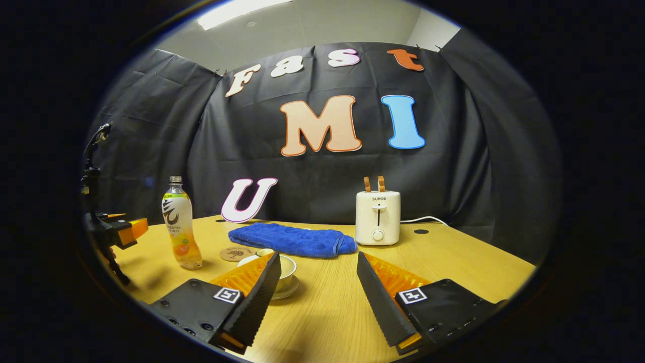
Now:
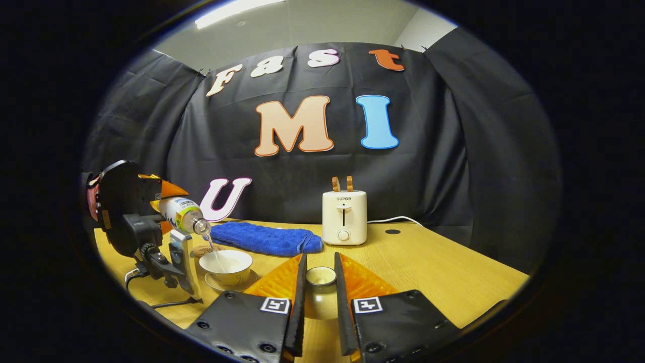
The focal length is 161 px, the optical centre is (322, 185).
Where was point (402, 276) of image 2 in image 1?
[436, 272]
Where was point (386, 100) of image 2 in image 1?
[410, 99]
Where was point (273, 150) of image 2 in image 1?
[300, 150]
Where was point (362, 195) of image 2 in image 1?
[396, 195]
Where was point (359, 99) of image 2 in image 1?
[384, 98]
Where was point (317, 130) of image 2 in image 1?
[345, 130]
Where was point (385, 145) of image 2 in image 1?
[412, 145]
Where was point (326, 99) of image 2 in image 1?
[352, 98]
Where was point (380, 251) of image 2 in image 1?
[413, 250]
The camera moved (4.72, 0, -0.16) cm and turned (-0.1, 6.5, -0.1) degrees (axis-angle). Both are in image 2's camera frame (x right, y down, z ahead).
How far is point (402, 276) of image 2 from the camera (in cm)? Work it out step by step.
In image 1: (436, 272)
Lens distortion: too large to triangulate
Depth ≈ 23.0 cm
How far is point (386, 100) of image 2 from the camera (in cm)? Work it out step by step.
In image 1: (410, 99)
Lens distortion: too large to triangulate
Depth ≈ 62.3 cm
